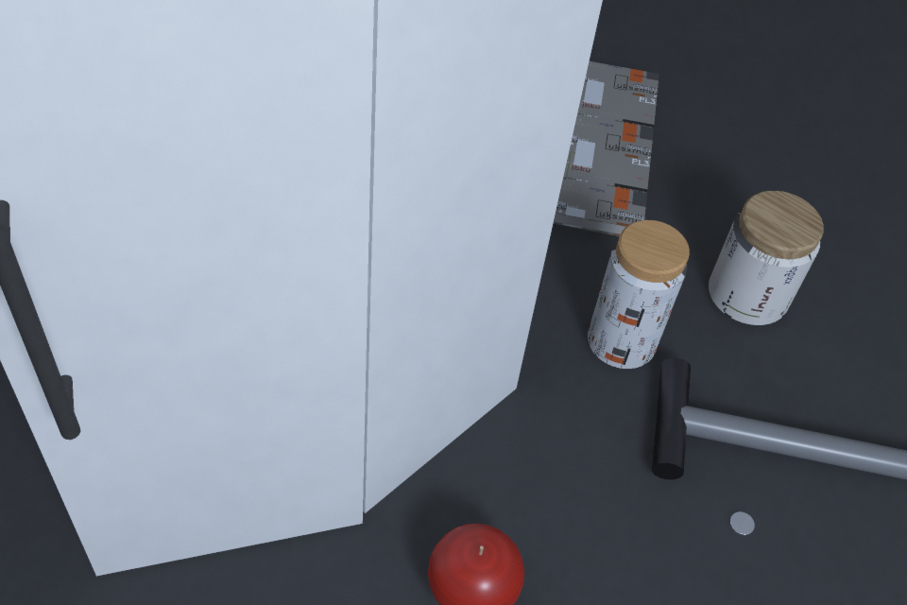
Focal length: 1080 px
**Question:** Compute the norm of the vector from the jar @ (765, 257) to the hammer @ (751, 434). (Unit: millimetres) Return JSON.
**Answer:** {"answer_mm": 157}

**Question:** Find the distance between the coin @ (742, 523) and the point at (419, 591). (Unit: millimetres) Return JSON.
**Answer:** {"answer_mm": 276}

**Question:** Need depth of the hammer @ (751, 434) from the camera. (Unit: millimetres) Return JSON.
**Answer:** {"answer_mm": 925}

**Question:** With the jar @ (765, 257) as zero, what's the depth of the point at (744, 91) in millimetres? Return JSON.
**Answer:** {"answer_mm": 285}

